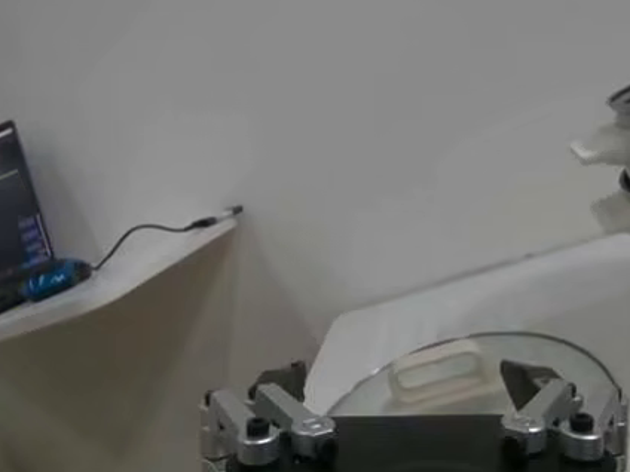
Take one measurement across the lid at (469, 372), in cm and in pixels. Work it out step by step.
Actual size ≈ 24.6 cm
Opposite edges: (373, 374), (606, 371)
Size in pixels = sqrt((606 - 373)^2 + (374 - 371)^2) = 233 px
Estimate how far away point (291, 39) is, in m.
0.691
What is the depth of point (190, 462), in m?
0.916
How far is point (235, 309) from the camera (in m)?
0.819
